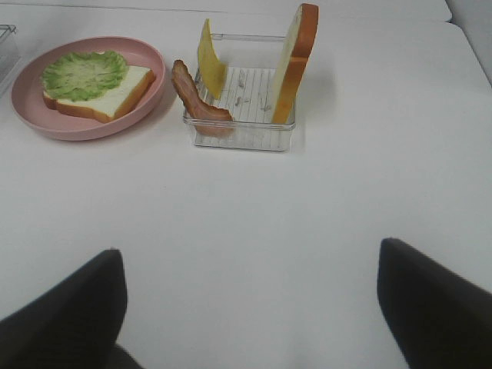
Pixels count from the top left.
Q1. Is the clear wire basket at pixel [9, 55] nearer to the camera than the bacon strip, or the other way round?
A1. the bacon strip

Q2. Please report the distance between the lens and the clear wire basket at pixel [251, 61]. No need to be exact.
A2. about 586 mm

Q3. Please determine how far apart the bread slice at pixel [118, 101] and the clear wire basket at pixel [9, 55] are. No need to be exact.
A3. about 246 mm

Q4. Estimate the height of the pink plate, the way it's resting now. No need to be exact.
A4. about 32 mm

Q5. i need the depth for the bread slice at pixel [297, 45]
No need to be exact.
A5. about 419 mm

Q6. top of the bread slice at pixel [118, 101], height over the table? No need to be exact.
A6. about 26 mm

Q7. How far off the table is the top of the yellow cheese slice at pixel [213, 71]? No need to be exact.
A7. about 62 mm

